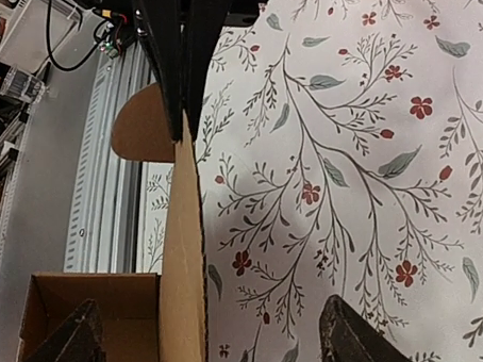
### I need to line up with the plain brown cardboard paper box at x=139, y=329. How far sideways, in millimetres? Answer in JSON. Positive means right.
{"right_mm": -57}

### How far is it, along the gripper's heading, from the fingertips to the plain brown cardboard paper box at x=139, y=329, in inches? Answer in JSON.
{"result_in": 4.5}

